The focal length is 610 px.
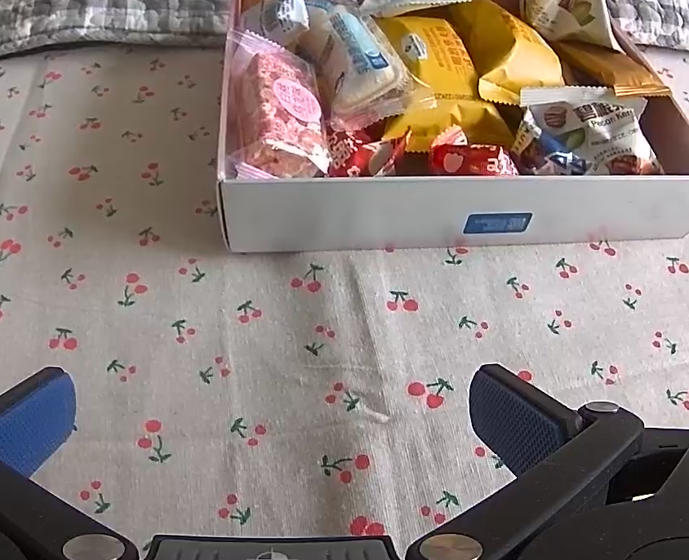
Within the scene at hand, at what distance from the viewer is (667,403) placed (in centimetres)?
23.7

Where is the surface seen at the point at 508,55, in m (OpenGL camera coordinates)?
(0.090, 0.118, -0.303)

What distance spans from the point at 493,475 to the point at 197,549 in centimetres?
17.7

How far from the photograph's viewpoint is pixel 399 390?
0.24 metres

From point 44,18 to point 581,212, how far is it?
0.38m

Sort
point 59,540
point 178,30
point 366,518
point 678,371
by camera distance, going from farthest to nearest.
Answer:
point 178,30, point 678,371, point 366,518, point 59,540

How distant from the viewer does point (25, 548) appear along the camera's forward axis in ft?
0.20

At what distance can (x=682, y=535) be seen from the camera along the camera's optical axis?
62 mm

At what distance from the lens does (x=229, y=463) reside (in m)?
0.22

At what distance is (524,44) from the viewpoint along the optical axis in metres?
0.31

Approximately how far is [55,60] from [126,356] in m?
0.26

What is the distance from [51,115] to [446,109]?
246 mm

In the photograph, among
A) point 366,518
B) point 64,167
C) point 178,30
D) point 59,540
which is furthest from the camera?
point 178,30

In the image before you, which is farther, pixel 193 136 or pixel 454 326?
pixel 193 136

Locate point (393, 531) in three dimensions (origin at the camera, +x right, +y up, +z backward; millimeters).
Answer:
(19, -90, -205)

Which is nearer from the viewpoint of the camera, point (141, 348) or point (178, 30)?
point (141, 348)

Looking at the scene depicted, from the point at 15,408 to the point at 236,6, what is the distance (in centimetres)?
29.8

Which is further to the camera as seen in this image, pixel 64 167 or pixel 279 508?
pixel 64 167

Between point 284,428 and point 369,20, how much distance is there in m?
0.22

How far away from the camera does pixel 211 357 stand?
25.3 centimetres

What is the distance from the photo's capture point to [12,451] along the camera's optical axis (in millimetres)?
100

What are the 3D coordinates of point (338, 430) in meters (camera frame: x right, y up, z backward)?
(-0.002, -0.058, -0.230)

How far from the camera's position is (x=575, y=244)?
0.961 ft
